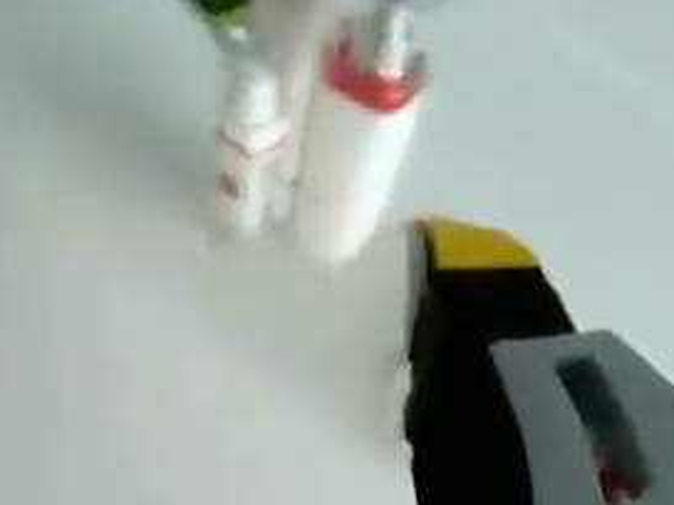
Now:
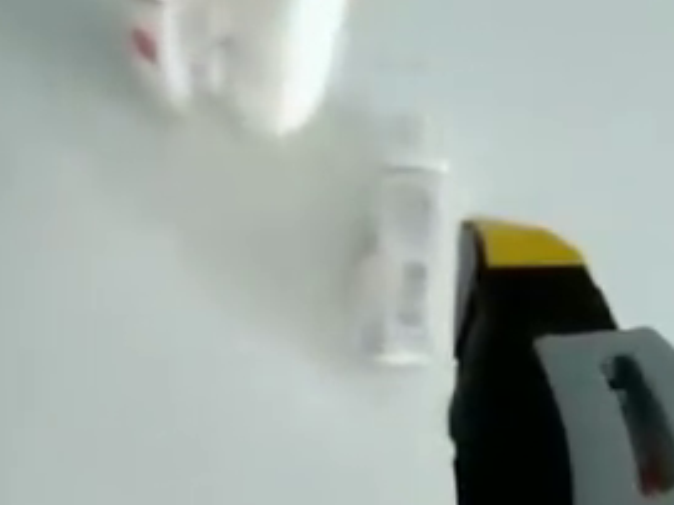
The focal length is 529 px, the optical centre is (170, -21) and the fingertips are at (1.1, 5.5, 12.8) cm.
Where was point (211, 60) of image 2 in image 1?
[281, 196]
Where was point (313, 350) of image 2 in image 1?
[352, 436]
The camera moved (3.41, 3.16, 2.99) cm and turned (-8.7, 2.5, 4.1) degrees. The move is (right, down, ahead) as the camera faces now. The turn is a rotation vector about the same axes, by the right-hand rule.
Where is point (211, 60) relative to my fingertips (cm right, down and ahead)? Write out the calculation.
Match in image 1: (281, 196)
Lens distortion: too large to triangulate
Depth ≈ 25.1 cm
Right of the camera = (x - centre x) × depth / focal length = (211 - 170) × 25.1 / 529 = 1.9 cm
Down from the camera = (y - centre y) × depth / focal length = (60 - (-21)) × 25.1 / 529 = 3.8 cm
From the fingertips = (right, down, depth) - fingertips = (1.9, 3.8, 25.1) - (1.1, 5.5, 12.8) = (0.8, -1.7, 12.3) cm
Would the fingertips close on that exact spot? no
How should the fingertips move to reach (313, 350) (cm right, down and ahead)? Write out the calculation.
Match in image 1: (352, 436)
Lens distortion: too large to triangulate
Depth ≈ 15.7 cm
Right of the camera ≈ 5.4 cm
Down from the camera ≈ 13.9 cm
From the fingertips = (right, down, depth) - fingertips = (5.4, 13.9, 15.7) - (1.1, 5.5, 12.8) = (4.3, 8.4, 2.9) cm
Would the fingertips close on that exact spot? no
